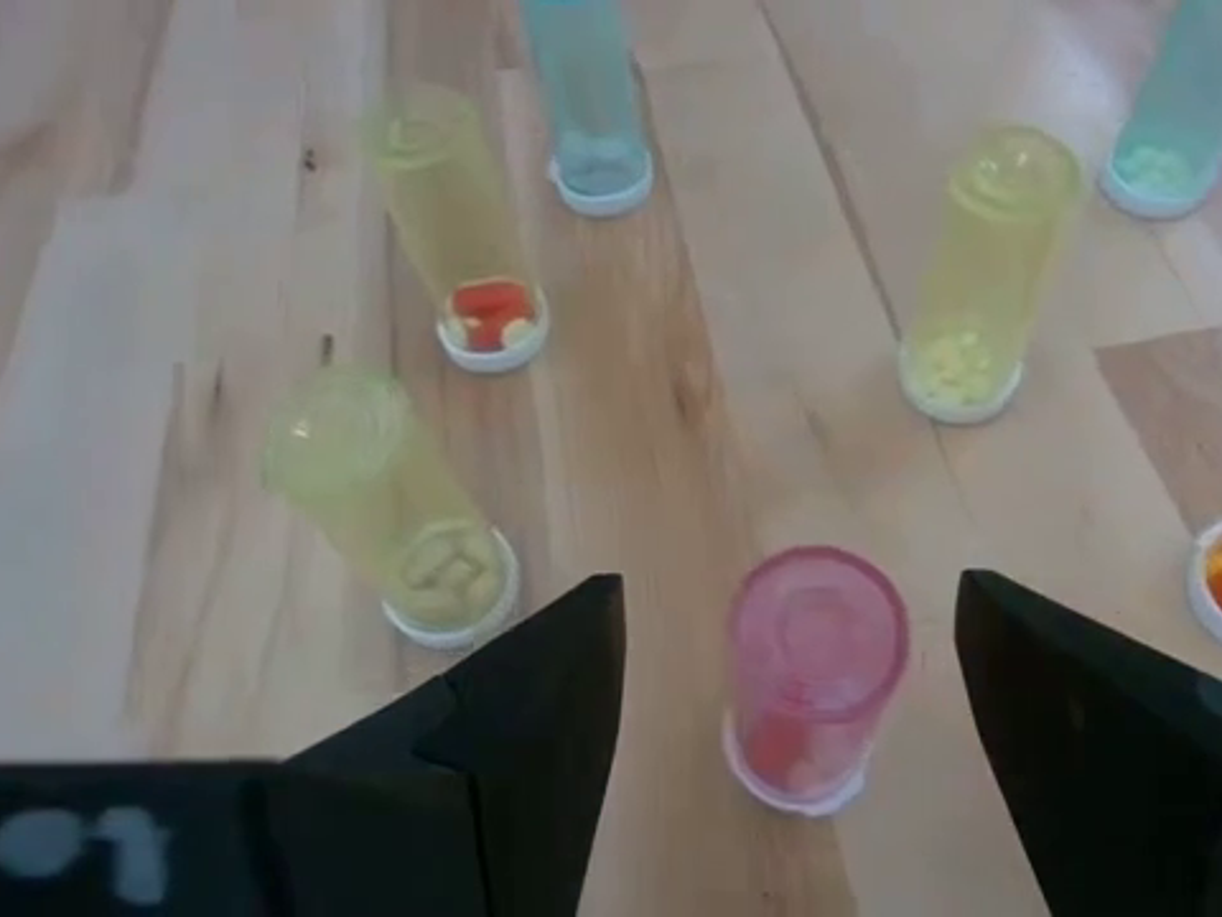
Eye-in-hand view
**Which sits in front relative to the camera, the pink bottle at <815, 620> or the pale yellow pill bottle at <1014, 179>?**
The pink bottle.

